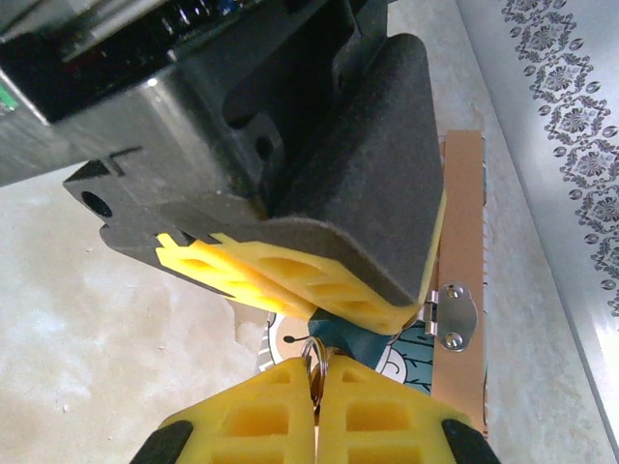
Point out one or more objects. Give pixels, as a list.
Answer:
- small metal ring (320, 354)

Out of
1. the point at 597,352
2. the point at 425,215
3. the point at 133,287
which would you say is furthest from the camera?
the point at 597,352

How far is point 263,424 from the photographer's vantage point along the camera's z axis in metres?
0.072

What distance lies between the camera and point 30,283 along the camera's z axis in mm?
161

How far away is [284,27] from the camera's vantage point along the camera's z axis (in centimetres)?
4.6

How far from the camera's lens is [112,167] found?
45 millimetres

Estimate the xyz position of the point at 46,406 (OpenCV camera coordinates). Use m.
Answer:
(-0.107, 0.069, 0.153)

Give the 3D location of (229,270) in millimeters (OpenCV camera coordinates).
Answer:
(-15, 7, 73)

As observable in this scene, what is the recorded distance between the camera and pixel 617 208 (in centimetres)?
45.7

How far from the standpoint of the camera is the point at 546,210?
0.512m

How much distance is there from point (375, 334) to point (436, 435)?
1.54 inches

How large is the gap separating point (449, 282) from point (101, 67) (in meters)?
0.108

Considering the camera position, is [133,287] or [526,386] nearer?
[133,287]

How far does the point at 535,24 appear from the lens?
0.502 meters

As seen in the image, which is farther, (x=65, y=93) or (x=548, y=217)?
(x=548, y=217)

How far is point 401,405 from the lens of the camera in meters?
0.069

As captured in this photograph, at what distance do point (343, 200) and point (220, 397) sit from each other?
1.87 inches

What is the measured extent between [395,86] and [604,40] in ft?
1.812
